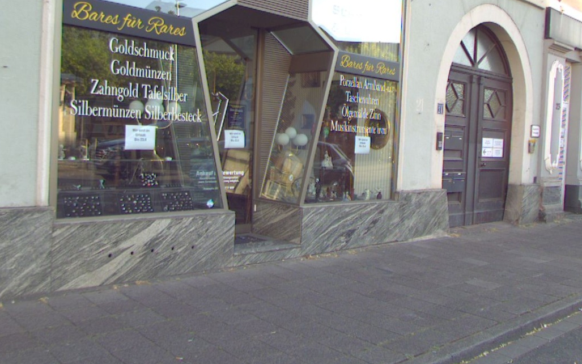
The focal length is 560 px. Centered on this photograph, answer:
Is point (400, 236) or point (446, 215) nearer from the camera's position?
point (400, 236)

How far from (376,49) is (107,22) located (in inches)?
167

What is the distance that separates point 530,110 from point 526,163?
929 mm

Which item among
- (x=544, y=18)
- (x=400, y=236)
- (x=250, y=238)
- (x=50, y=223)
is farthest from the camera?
(x=544, y=18)

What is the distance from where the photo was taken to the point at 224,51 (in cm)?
1179

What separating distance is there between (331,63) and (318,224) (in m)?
1.82

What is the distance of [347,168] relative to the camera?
8780 mm

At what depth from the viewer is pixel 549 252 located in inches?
295

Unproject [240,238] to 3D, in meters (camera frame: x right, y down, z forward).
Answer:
(-0.57, 0.61, 6.40)

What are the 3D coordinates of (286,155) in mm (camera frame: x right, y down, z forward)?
(-64, -354, 7527)

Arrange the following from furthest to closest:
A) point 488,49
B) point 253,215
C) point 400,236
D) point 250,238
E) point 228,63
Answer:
point 228,63, point 488,49, point 400,236, point 253,215, point 250,238

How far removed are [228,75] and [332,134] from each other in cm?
456

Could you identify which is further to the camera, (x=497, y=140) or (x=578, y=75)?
(x=578, y=75)

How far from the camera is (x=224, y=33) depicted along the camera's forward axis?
11.8m

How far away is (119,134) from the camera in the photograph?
11.0 metres

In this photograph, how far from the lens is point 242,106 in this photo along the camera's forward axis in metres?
6.82

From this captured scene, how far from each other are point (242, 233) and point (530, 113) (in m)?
6.23

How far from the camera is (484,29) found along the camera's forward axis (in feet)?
31.7

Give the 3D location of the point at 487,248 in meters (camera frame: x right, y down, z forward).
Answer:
(2.55, 0.83, 7.45)

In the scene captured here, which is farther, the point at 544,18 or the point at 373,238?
the point at 544,18

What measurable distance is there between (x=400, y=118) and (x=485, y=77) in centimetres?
273

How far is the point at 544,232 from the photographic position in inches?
365

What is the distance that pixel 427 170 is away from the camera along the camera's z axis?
8.10m
